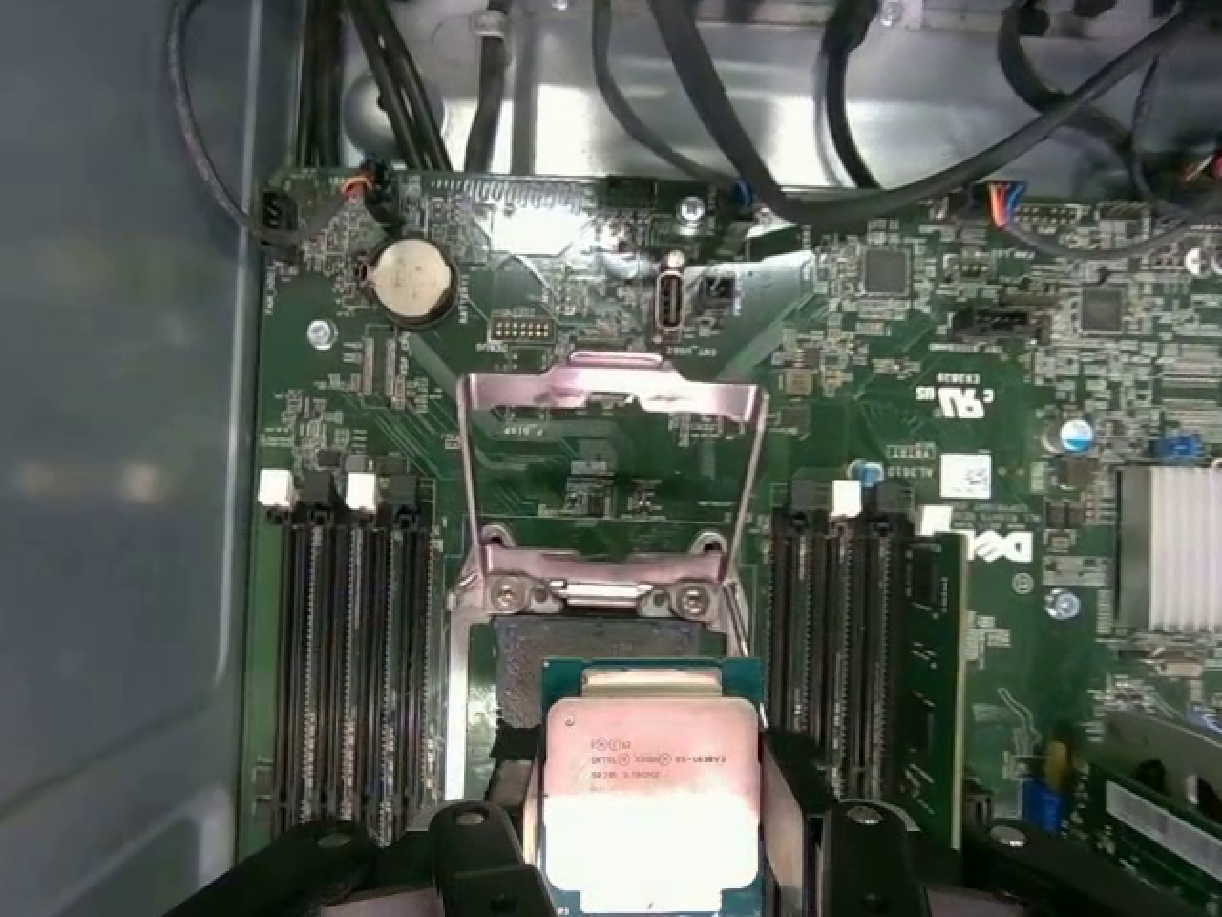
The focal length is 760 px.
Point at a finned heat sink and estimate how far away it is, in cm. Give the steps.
Position in the image: (1169, 545)
Edge pixels: (1168, 467), (1168, 631)
Span in pixels = 631 - 467 = 164 px
True span ~ 4.1 cm
Distance from the camera = focal length * true span / span in pixels = 760 * 4.1 / 164 = 19.0 cm
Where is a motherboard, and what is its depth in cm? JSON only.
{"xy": [821, 383], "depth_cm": 19.8}
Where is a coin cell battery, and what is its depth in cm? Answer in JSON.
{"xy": [411, 281], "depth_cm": 19.1}
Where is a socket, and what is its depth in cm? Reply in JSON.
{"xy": [564, 640], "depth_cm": 19.0}
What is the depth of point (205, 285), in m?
0.172
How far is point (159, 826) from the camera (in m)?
0.163
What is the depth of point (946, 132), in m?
0.214
